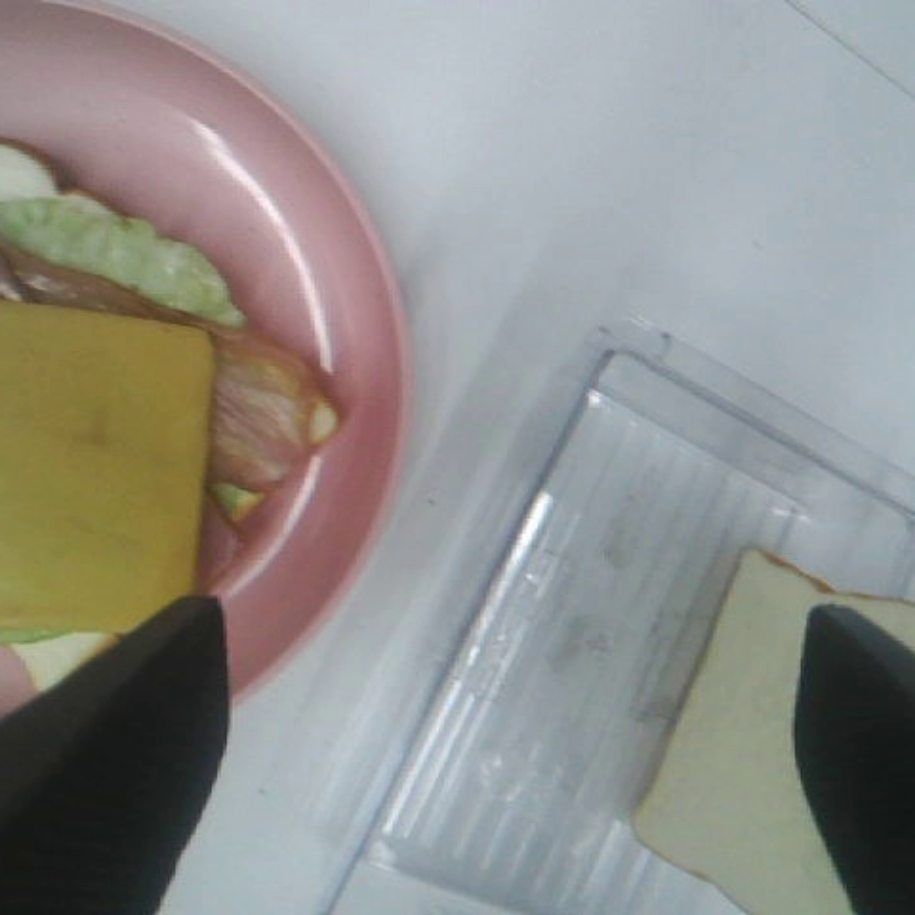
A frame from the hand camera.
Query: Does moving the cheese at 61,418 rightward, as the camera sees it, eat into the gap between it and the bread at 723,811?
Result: yes
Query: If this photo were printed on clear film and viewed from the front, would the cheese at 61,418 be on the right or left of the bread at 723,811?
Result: left
